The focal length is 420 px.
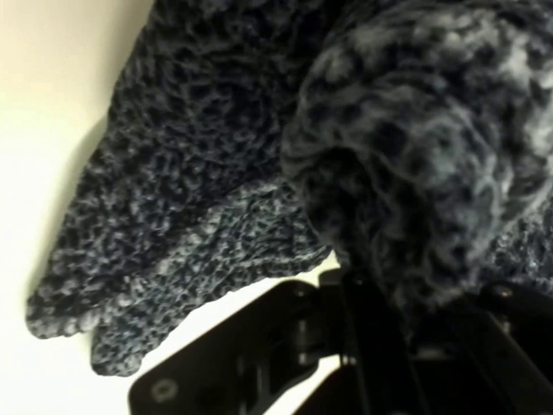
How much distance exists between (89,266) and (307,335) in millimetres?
182

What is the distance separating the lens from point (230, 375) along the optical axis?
3.57 inches

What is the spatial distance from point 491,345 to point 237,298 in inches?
10.06

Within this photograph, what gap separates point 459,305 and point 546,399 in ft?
0.106

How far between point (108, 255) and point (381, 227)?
0.196 m

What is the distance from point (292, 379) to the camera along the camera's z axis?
0.386 ft

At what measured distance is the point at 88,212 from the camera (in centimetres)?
24.6

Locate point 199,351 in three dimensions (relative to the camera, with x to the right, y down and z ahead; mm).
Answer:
(-18, 33, 97)

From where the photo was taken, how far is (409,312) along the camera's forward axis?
106 mm

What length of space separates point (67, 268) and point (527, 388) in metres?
0.249

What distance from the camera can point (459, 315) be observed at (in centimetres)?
9.9

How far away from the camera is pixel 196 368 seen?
0.091 metres

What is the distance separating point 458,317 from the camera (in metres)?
0.099

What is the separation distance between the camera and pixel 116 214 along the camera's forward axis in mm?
246

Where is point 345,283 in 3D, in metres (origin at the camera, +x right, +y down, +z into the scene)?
(0.020, 0.023, 0.125)

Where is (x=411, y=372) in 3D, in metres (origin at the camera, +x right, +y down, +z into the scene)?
(0.027, 0.033, 0.083)

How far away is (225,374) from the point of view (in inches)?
3.55
